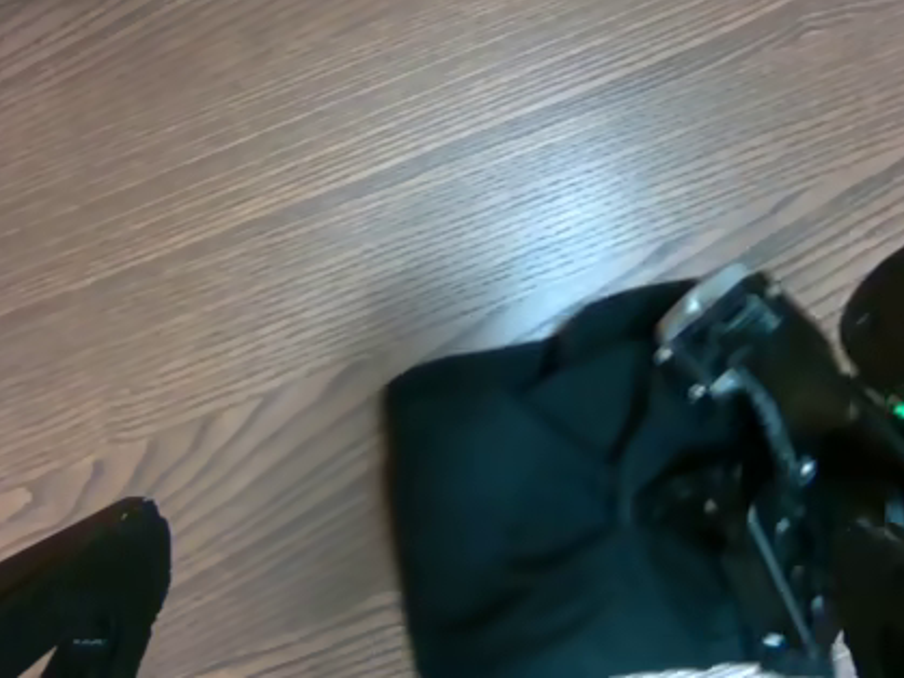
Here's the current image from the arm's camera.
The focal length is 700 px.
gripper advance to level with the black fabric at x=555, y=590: 189 millimetres.
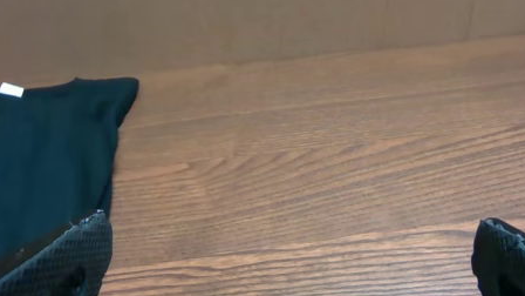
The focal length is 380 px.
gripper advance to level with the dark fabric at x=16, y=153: 237 millimetres.
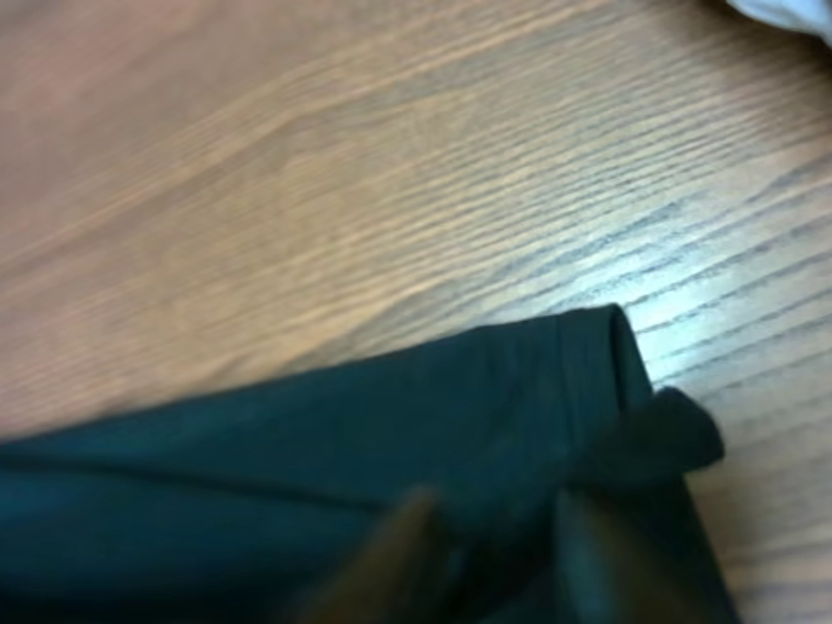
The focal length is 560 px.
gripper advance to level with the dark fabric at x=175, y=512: 111 millimetres.
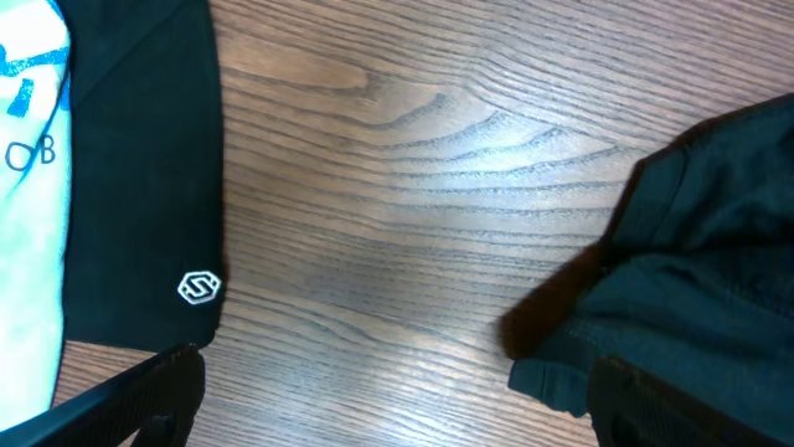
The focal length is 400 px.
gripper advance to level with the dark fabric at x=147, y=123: 129 millimetres.
